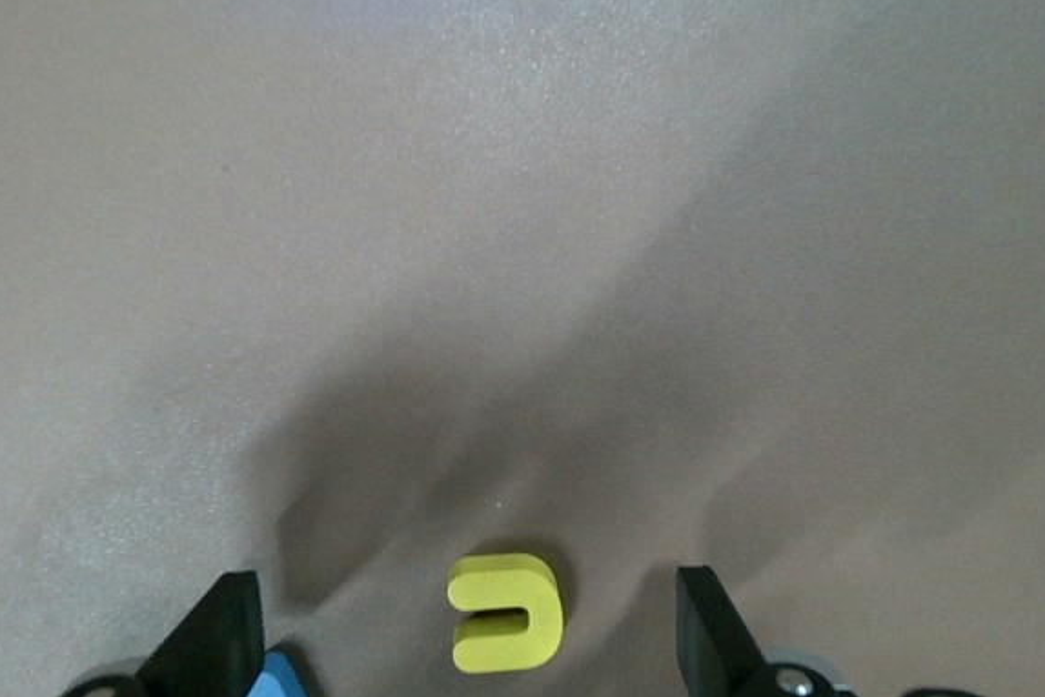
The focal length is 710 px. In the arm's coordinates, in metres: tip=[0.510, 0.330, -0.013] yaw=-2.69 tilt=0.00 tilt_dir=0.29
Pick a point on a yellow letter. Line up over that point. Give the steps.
Yellow letter: pixel (508, 610)
Where the gripper would land: (470, 579)
Offset right in the image ≈ 0.008 m
Offset up in the image ≈ -0.004 m
Image right, in the arm's axes = (cos(yaw), sin(yaw)) = (cos(-2.69), sin(-2.69)) = (-0.900, -0.436)
Image up, in the arm's axes = (-sin(yaw), cos(yaw)) = (0.436, -0.900)
Move = offset right × image right + offset up × image up = 0.008 × (-0.900, -0.436) + (-0.004) × (0.436, -0.900) = (-0.009, 0.000) m
Target = tip + move = (0.510, 0.330) + (-0.009, 0.000) = (0.501, 0.330) m
Distance to move = √((-0.009)² + 0.000²) = 0.009 m
Already lined up (within 0.02 m)? 0.009 < 0.02, so yes
